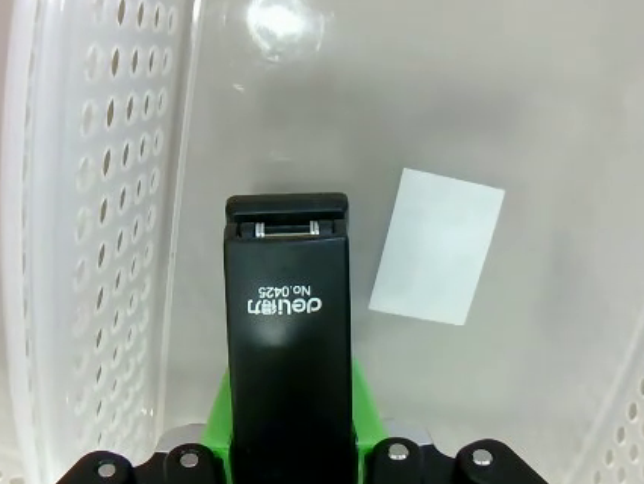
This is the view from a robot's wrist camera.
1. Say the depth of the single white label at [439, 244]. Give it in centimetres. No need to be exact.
18 centimetres
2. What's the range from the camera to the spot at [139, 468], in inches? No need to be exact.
4 inches
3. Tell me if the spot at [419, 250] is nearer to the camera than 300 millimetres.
Yep
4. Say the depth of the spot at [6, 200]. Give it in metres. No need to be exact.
0.10 metres
